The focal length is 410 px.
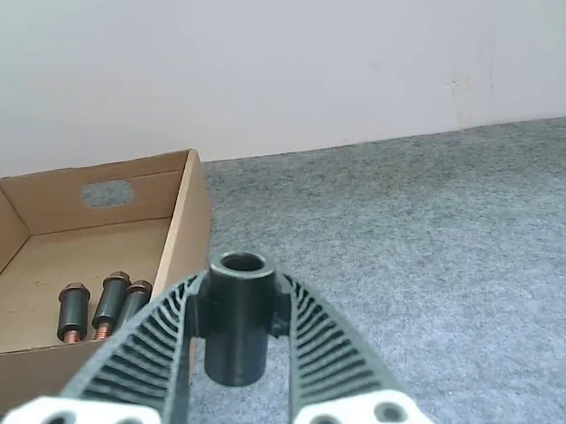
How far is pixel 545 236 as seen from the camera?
0.306 meters

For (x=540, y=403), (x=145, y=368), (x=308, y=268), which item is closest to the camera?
(x=145, y=368)

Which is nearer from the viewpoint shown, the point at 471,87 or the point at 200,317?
the point at 200,317

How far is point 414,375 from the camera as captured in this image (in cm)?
23.0

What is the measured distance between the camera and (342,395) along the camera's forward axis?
0.266 feet

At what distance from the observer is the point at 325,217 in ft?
1.210

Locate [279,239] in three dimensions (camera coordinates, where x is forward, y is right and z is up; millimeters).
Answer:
(353, -3, -24)

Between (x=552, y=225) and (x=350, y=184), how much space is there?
17.4 cm

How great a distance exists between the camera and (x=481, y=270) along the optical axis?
0.288 m

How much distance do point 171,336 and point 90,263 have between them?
0.300m

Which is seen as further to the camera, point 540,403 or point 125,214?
point 125,214

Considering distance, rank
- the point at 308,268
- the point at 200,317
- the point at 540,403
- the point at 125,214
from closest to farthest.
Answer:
the point at 200,317 → the point at 540,403 → the point at 308,268 → the point at 125,214

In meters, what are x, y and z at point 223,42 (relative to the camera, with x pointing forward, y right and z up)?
(0.400, -0.058, 0.166)

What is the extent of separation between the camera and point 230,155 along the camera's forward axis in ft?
1.561

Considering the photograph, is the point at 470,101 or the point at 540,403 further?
the point at 470,101

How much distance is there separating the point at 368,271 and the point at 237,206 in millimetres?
159

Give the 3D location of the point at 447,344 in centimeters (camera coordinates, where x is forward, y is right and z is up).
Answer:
(24.3, 9.8, -7.9)

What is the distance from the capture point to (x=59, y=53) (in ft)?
1.328

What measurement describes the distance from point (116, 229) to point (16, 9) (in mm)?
225

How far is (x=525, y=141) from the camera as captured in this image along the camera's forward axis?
1.385ft

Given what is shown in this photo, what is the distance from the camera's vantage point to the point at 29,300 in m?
0.335

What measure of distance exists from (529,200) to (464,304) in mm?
138

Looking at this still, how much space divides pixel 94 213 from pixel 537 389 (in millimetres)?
371
